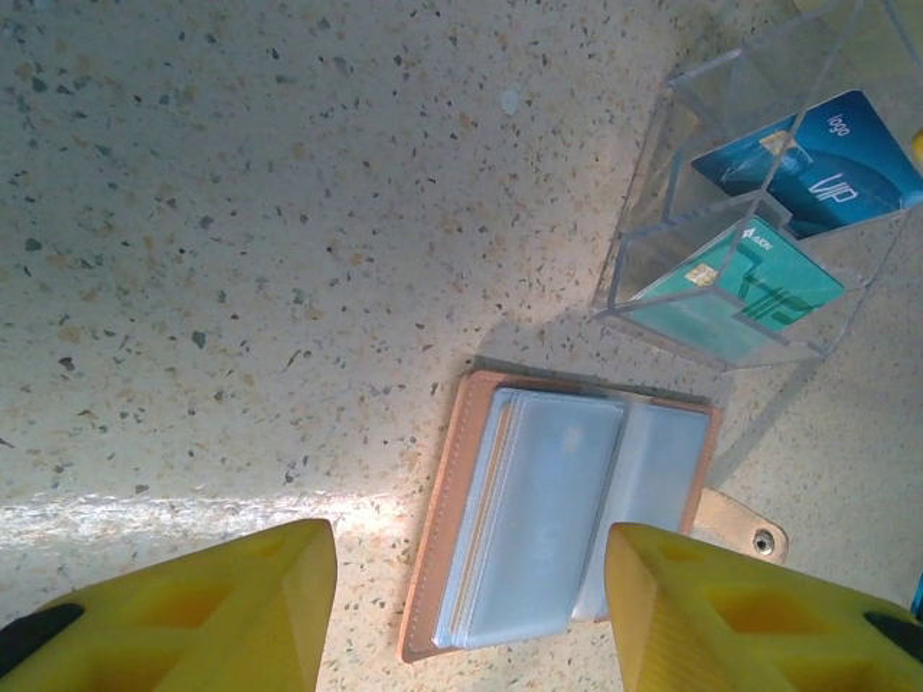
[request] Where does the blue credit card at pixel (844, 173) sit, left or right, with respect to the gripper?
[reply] right
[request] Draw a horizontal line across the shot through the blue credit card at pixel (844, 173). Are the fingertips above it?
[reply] no
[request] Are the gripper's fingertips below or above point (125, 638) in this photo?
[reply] above
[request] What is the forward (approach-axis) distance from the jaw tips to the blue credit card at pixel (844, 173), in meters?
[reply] approximately 0.141 meters
